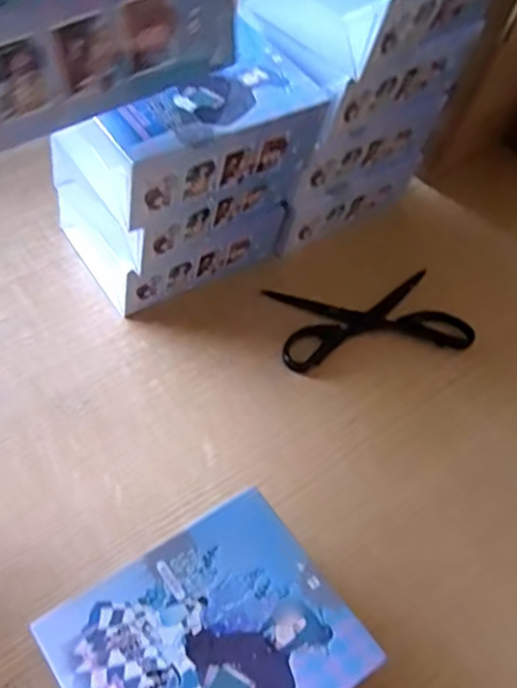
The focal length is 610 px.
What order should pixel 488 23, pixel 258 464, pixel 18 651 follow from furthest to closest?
1. pixel 488 23
2. pixel 258 464
3. pixel 18 651

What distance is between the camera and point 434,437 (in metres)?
0.483

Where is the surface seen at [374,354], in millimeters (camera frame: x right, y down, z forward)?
(89, 10, 519)

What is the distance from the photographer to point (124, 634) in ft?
0.985

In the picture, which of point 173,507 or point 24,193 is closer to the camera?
point 173,507

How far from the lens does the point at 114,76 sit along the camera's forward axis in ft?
0.855

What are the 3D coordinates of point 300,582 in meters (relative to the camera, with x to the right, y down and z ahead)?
(0.021, 0.133, 0.339)

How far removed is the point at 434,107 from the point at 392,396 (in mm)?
240

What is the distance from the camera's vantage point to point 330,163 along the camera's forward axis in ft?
1.676

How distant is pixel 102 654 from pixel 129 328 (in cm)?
26.1

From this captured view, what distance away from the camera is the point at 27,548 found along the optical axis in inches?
14.45

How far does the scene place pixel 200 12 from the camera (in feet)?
0.873

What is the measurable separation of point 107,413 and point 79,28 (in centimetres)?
26.5

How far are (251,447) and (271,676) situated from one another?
6.63 inches

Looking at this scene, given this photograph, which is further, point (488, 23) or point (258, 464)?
point (488, 23)

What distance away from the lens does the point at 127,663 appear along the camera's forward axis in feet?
0.958

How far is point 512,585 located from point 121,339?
12.63 inches

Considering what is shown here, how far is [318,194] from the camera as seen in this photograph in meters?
0.531

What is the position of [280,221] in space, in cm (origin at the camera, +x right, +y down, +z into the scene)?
(1.4, -10.0, 53.1)

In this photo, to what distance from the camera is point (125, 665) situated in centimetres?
29.1

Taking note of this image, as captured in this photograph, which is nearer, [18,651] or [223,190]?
[18,651]

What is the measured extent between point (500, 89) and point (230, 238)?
0.283 meters

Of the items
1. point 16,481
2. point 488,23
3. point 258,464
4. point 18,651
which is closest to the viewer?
point 18,651
